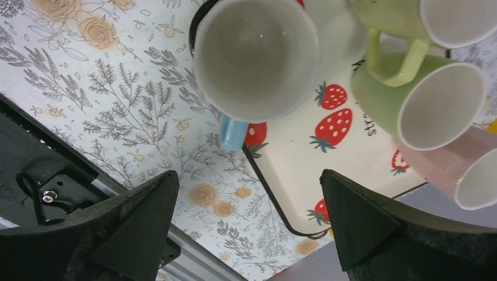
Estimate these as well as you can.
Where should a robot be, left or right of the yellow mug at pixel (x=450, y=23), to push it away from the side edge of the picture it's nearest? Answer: Right.
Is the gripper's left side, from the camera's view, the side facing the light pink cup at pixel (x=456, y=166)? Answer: No.
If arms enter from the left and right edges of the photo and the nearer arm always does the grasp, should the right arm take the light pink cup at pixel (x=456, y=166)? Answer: Yes.
